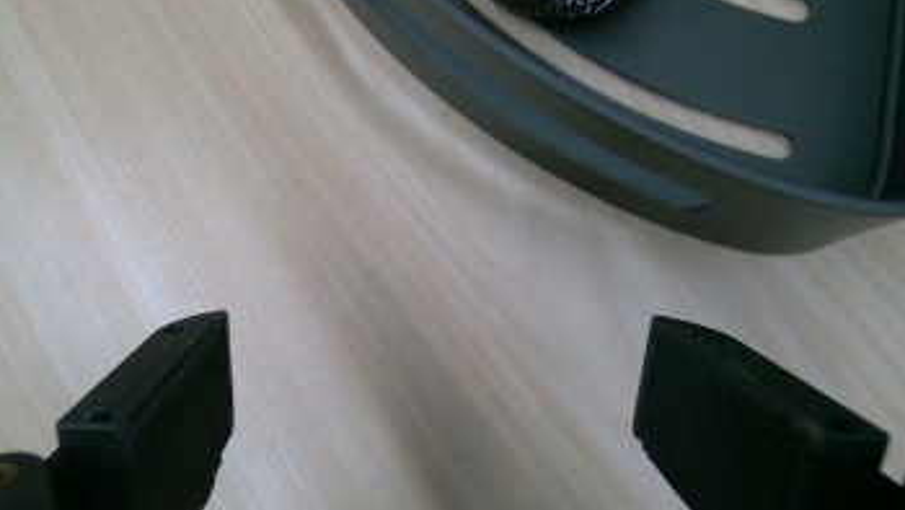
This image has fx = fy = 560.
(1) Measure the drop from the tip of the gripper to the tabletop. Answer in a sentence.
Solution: The drop is 4.3 centimetres.
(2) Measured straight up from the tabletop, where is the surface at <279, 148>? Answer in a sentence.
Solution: It's 0.0 centimetres up.
